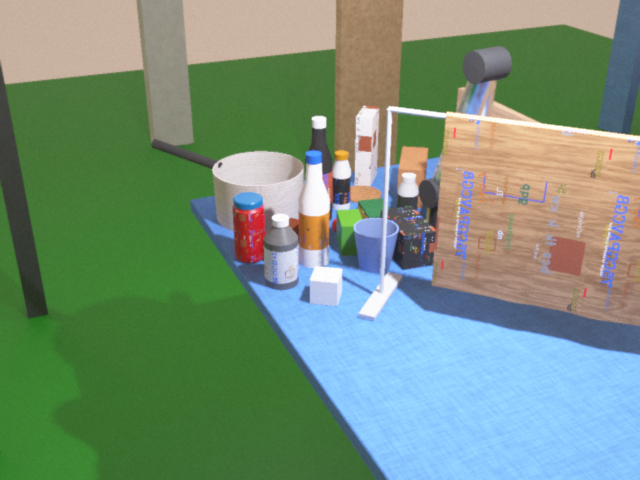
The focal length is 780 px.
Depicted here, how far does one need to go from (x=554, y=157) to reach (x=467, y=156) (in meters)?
0.135

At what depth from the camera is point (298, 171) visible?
69.27 inches

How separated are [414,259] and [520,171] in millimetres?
365

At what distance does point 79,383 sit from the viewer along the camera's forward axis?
2530mm

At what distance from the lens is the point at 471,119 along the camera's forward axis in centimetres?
122.7

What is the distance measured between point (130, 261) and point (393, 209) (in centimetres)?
190.0

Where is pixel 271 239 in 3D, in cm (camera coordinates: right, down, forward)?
(-8.9, -0.1, 143.5)

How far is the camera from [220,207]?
1.694 metres

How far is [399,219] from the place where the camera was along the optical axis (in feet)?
5.150

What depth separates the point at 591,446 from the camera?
1.097m

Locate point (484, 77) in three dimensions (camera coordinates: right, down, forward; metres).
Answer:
(0.289, -0.285, 1.370)

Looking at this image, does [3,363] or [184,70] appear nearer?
[3,363]

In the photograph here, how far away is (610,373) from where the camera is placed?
4.089 feet

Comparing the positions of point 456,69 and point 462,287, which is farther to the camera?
point 456,69

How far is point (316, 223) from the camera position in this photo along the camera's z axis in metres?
1.503

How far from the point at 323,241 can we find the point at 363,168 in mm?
410

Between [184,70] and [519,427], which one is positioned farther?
[184,70]
